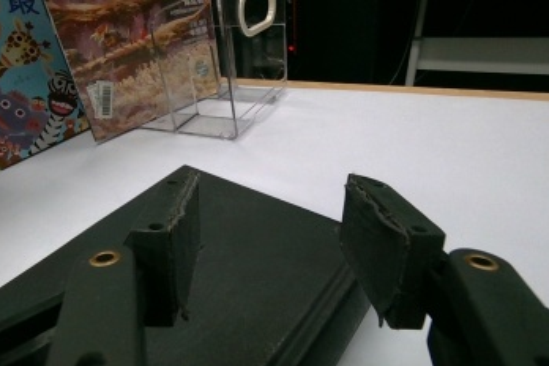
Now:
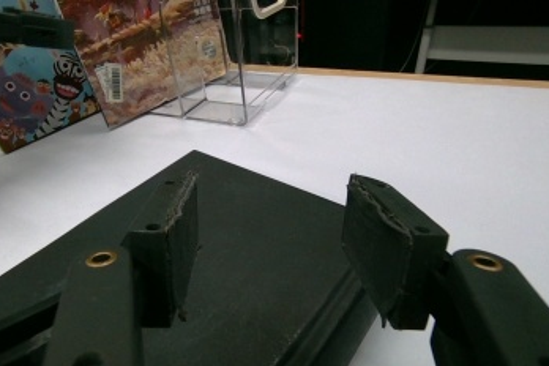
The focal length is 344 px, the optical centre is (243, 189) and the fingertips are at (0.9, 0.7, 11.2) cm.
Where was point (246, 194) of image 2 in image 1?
[234, 208]
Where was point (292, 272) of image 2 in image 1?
[277, 282]
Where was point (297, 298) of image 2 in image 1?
[281, 308]
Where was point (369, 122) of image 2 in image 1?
[357, 134]
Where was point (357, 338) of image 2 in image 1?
[340, 345]
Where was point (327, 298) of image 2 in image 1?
[310, 307]
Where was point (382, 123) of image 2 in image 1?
[369, 135]
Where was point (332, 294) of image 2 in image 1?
[314, 303]
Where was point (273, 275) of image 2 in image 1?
[259, 286]
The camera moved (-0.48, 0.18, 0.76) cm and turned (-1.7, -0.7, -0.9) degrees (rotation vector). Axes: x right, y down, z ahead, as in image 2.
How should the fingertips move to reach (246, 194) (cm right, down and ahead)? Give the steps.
Match in image 1: (234, 208)
Lens distortion: small
Without the rotation = (234, 208) rotated by (1.7, 0.7, 0.9) degrees = (238, 198)
Disparity in x = 238 - 246 = -8 px, too small to triangulate
Estimated depth ≈ 19.9 cm
Right of the camera = (x - centre x) · depth / focal length = (246 - 243) · 19.9 / 344 = 0.2 cm
Down from the camera = (y - centre y) · depth / focal length = (194 - 189) · 19.9 / 344 = 0.3 cm
Offset = (right, down, depth) - fingertips = (0.2, 0.3, 19.9) - (0.9, 0.7, 11.2) = (-0.7, -0.4, 8.7) cm
Is that point where the fingertips would close? no
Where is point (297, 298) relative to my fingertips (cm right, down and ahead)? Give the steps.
Match in image 1: (281, 308)
Lens distortion: small
Without the rotation = (281, 308) rotated by (1.7, 0.7, 0.9) degrees = (283, 297)
Disparity in x = 283 - 297 = -14 px
Pixels from centre = 283 - 243 = 40 px
Depth = (focal length · move right - pixels from centre · move ahead) / disparity = (344 · (-0.48) - 40 · 0.76) / (-14) = (-165.12 - 30.4) / (-14) = -195.52 / (-14) = 14.0 cm
Right of the camera = (x - centre x) · depth / focal length = (297 - 243) · 14.0 / 344 = 2.2 cm
Down from the camera = (y - centre y) · depth / focal length = (298 - 189) · 14.0 / 344 = 4.4 cm
Offset = (right, down, depth) - fingertips = (2.2, 4.4, 14.0) - (0.9, 0.7, 11.2) = (1.3, 3.7, 2.8) cm
Is that point where the fingertips would close? no
